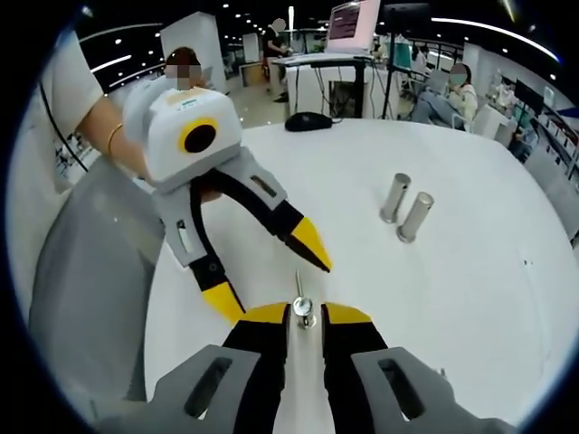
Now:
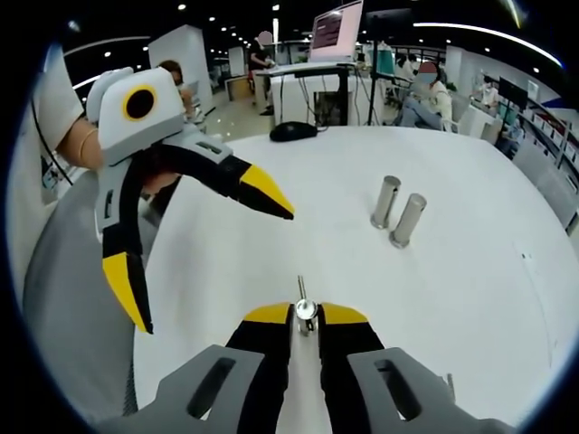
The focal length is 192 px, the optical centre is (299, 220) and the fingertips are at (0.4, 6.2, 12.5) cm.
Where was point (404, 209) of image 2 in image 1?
[412, 206]
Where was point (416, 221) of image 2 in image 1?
[423, 218]
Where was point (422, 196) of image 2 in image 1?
[429, 195]
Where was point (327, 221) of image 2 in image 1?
[338, 213]
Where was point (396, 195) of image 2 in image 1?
[406, 192]
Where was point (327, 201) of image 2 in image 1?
[339, 193]
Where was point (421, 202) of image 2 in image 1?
[428, 200]
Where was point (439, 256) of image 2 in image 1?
[442, 254]
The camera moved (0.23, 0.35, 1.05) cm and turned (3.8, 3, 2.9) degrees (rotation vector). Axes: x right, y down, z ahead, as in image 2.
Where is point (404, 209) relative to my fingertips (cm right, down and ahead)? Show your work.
Same point in image 1: (412, 206)
Lens distortion: too large to triangulate
Depth by eye ≈ 17.6 cm
Right of the camera ≈ 10.7 cm
Down from the camera ≈ -1.1 cm
From the fingertips = (right, down, depth) − fingertips = (10.7, -1.1, 17.6) − (0.4, 6.2, 12.5) = (10.3, -7.3, 5.1) cm
Would the fingertips close on that exact spot? no
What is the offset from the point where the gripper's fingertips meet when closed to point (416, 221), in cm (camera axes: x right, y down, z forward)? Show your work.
Same point in image 1: (423, 218)
Lens distortion: too large to triangulate
Depth by eye ≈ 17.0 cm
Right of the camera ≈ 11.9 cm
Down from the camera ≈ 0.1 cm
From the fingertips = (right, down, depth) − fingertips = (11.9, 0.1, 17.0) − (0.4, 6.2, 12.5) = (11.5, -6.1, 4.5) cm
Would the fingertips close on that exact spot? no
